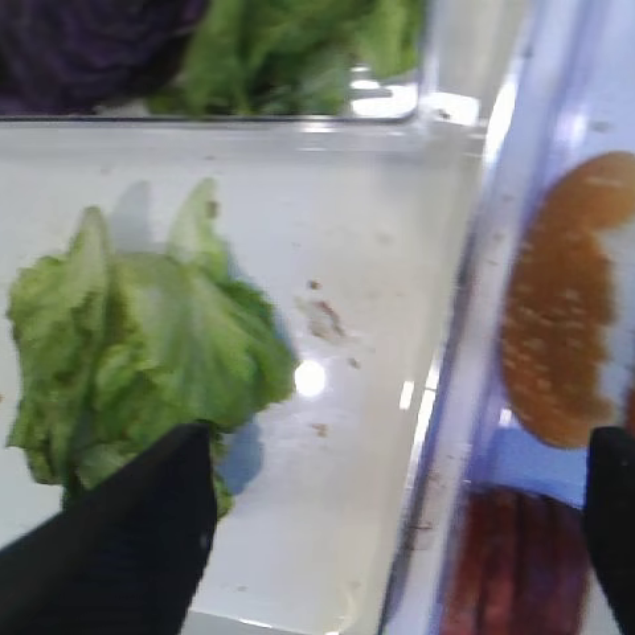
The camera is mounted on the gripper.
<question>From the camera's view, to which side is the gripper displaced from the cabbage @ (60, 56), right or left?</question>
<answer>Right.</answer>
<question>Which answer, left or right, is the true side of the gripper where the lettuce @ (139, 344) sits in the camera view?</question>
<answer>Left.</answer>
<question>Suppose the left side of the image were blacked out. Would the cabbage be hidden?</question>
<answer>Yes.</answer>
<question>Suppose a fan blew on the lettuce from the side that faces the centre of the picture. Which way would it get pushed, right or left?</question>
<answer>Left.</answer>
